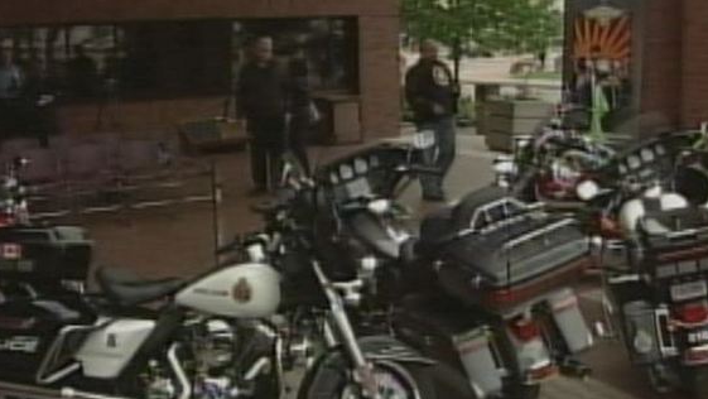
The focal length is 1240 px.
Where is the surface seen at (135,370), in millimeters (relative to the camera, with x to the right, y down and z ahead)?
(-961, 753, 5450)

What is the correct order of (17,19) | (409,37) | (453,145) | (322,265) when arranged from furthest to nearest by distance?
(409,37)
(17,19)
(453,145)
(322,265)

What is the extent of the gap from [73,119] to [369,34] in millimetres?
5280

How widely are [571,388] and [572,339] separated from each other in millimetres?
810

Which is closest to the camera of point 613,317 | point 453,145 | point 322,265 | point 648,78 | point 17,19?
point 322,265

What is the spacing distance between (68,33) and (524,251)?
40.6 ft

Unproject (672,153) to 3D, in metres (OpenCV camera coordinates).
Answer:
(1.82, -0.26, 7.19)

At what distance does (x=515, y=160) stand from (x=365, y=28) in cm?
1091

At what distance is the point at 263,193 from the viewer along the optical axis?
13285mm

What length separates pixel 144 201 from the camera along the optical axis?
13.1 metres

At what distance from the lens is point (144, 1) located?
56.4 ft

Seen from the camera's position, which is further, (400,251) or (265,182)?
(265,182)

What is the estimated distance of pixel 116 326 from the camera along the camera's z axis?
5522mm

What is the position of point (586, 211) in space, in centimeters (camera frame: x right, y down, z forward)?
(134, 7, 723)

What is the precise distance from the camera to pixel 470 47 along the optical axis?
119 feet

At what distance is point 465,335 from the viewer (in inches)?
224

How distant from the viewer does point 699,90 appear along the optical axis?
33.3ft

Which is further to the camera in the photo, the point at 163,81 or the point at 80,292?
the point at 163,81

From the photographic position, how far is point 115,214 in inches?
495

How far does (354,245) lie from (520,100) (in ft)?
49.1

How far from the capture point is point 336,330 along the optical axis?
5.27 m

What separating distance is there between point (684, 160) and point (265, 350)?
3.00m

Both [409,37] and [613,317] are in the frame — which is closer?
[613,317]
